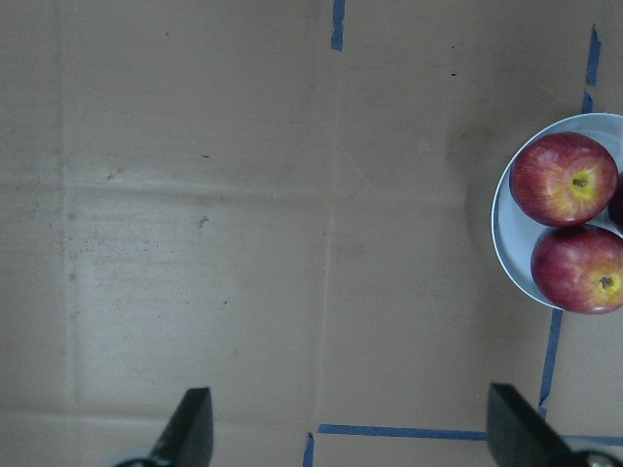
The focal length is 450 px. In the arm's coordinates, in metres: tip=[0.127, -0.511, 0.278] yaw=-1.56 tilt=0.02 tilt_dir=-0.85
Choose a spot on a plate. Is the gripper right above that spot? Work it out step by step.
Plate: pixel (516, 233)
Going straight down, the gripper lands at: (323, 269)
Offset right in the image ≈ 0.179 m
Offset up in the image ≈ 0.033 m
Image right, in the arm's axes = (cos(yaw), sin(yaw)) = (cos(-1.56), sin(-1.56)) = (0.011, -1.000)
Image up, in the arm's axes = (-sin(yaw), cos(yaw)) = (1.000, 0.011)
Move = offset right × image right + offset up × image up = 0.179 × (0.011, -1.000) + 0.033 × (1.000, 0.011) = (0.035, -0.179) m
Goal = tip + move = (0.127, -0.511) + (0.035, -0.179) = (0.162, -0.690) m
Length of the move = √(0.035² + (-0.179)²) = 0.182 m
Lined up (within 0.02 m)? 0.182 ≥ 0.02, so no
